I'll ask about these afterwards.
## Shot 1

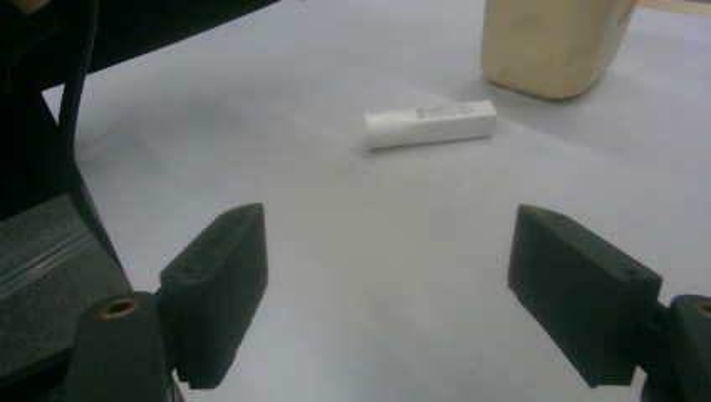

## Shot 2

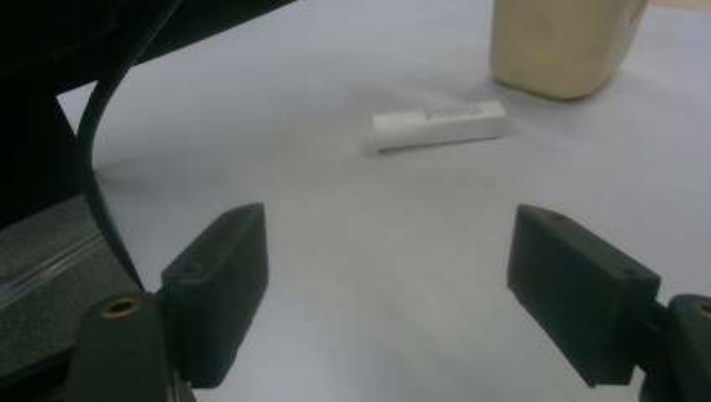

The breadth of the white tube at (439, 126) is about two centimetres.
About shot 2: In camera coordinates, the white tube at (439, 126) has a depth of twenty-five centimetres.
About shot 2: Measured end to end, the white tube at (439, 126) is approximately nine centimetres.
